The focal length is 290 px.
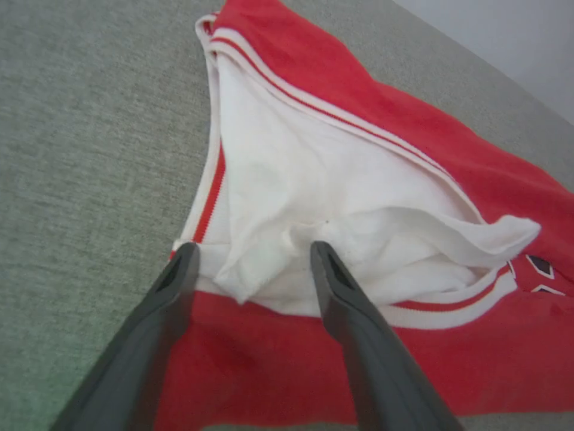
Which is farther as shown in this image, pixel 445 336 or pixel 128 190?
pixel 445 336

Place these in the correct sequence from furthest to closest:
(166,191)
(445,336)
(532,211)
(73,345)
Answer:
(532,211) > (445,336) > (166,191) > (73,345)

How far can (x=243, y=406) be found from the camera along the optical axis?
9.9 cm

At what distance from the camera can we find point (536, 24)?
0.459 meters

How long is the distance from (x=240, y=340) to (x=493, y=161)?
0.196 metres

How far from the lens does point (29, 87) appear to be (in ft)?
0.305

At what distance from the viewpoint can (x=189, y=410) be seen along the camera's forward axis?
0.089m

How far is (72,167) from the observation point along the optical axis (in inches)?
3.64

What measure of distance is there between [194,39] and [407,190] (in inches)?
4.95

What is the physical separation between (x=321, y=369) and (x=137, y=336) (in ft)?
0.235

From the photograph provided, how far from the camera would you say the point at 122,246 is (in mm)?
94

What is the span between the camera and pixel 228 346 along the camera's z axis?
9.9 centimetres

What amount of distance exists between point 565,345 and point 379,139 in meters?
0.171

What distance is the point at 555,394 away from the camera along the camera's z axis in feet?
0.567

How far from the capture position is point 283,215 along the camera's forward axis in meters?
0.115

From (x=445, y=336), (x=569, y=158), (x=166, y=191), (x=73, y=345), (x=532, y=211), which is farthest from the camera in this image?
(x=569, y=158)

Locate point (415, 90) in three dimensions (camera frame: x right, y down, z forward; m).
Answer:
(0.089, -0.087, 0.208)

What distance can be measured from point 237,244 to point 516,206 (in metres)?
0.185

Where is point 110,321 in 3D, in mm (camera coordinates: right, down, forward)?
(-55, 33, 88)

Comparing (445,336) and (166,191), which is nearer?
(166,191)

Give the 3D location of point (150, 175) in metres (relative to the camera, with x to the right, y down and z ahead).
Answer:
(-0.050, -0.015, 0.104)

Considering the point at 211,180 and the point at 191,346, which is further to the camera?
the point at 211,180

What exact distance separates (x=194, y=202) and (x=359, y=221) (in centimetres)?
6.7
